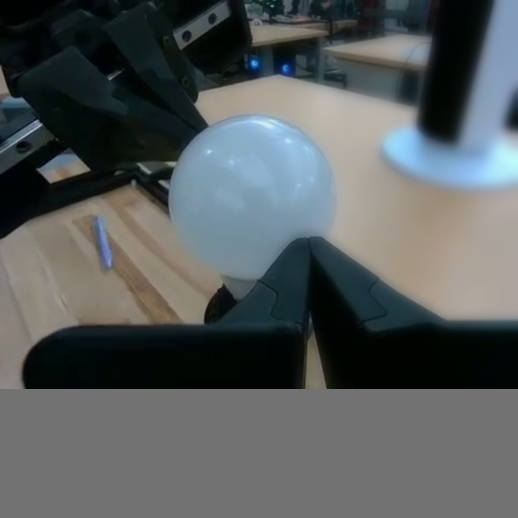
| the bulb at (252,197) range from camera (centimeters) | 12.2 |
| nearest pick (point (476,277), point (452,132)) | point (476,277) |
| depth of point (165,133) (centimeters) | 15.1 |
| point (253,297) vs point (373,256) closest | point (253,297) |
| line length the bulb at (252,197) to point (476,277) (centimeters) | 45.6 |
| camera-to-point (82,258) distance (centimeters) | 52.4 |
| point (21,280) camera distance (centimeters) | 49.4 |
